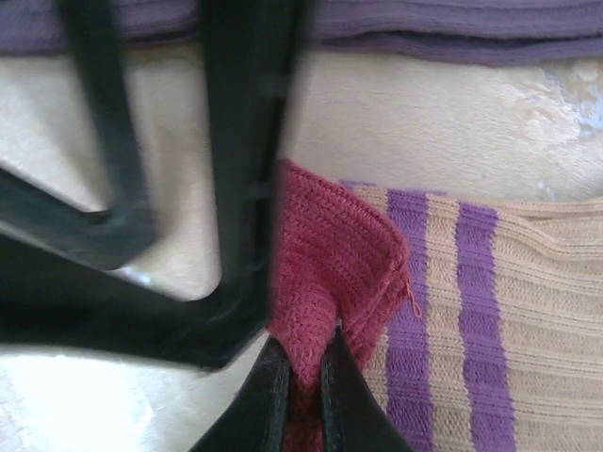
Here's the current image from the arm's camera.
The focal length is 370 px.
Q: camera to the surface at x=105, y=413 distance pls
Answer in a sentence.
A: The depth is 9.6 cm.
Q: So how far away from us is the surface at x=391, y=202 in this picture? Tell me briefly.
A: About 11.1 cm.
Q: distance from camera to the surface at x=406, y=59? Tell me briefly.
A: 13.4 cm or so.
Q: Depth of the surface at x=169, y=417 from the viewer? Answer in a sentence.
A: I'd say 9.7 cm.
